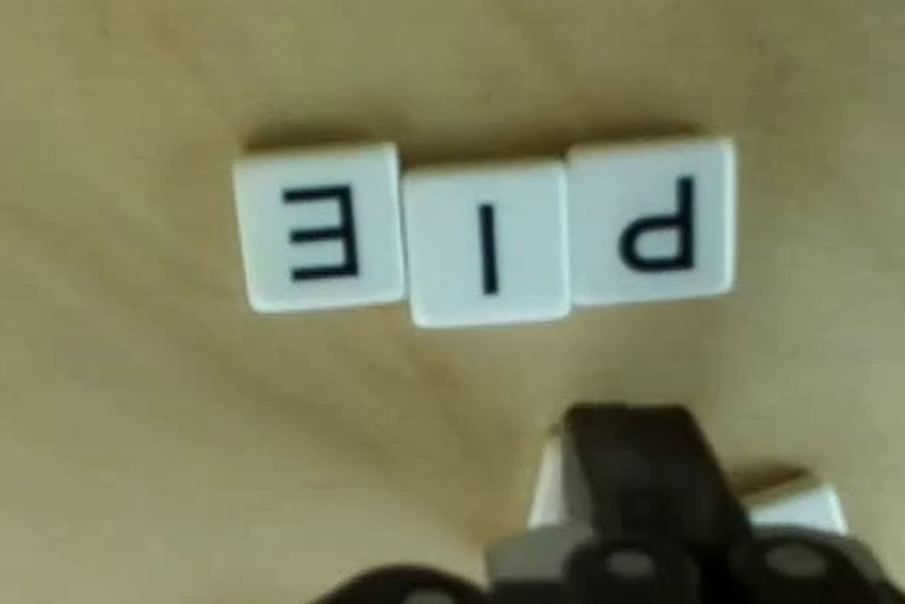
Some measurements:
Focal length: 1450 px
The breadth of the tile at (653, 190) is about 0.02m.
